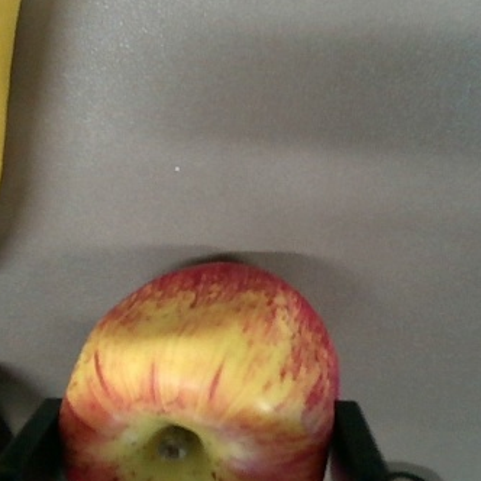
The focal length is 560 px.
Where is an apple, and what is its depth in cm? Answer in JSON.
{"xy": [196, 415], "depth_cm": 12.3}
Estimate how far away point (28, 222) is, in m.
0.18
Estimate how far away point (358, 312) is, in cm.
17.9
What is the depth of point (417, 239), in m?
0.17
